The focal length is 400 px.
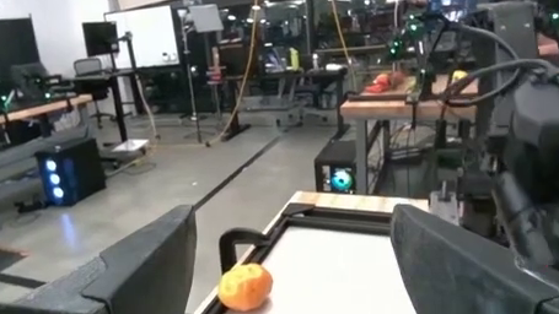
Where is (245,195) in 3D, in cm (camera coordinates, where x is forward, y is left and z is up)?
(328.7, 28.9, -32.0)

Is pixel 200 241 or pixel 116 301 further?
pixel 200 241

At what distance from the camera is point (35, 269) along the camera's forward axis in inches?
94.87

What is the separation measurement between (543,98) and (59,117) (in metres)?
4.046

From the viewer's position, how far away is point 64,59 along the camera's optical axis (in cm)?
488.7

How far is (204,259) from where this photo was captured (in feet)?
7.889

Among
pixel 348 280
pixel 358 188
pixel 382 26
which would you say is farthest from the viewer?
pixel 382 26

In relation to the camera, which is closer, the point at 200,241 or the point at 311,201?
the point at 311,201

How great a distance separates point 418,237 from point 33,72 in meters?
4.108

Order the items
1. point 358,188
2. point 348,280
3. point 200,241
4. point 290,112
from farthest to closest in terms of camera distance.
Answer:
1. point 290,112
2. point 200,241
3. point 358,188
4. point 348,280

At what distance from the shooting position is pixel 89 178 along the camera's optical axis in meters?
3.466

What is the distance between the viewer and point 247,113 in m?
5.734

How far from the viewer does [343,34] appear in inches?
185.20

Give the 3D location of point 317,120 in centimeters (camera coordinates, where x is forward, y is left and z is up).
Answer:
(542.3, -50.6, 49.0)

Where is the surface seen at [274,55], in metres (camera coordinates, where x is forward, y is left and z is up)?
(4.630, 0.063, 1.179)

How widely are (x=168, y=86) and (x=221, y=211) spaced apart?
276.9 centimetres

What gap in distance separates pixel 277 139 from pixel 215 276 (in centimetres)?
275.1

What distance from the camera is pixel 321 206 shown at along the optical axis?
919mm

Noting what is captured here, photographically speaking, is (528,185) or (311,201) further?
(311,201)

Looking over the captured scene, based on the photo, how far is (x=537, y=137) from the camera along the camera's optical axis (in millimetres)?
295

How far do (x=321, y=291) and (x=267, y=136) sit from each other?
4.363 metres

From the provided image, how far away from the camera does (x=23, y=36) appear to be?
14.070 feet

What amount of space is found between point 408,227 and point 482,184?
65.7 cm
